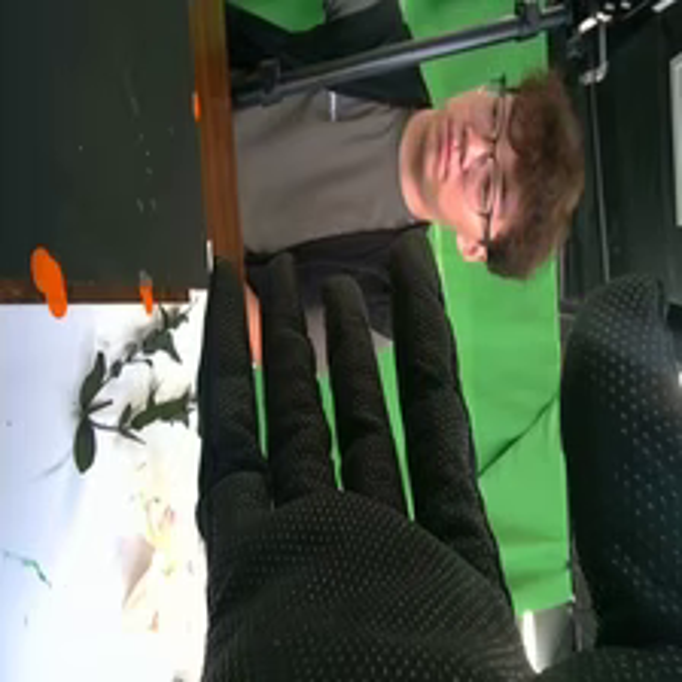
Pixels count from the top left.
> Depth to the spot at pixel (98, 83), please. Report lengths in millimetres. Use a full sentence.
From the lens, the spot at pixel (98, 83) is about 222 mm away.
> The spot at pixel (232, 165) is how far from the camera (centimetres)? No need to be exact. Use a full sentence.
Seen from the camera, the spot at pixel (232, 165) lies at a depth of 49 cm.
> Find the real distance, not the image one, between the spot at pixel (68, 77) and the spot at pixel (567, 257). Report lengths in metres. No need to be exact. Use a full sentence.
The direct distance between the spot at pixel (68, 77) and the spot at pixel (567, 257) works out to 2.48 m.
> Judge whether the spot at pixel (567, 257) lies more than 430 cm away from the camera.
No
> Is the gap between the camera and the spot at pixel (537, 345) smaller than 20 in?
No
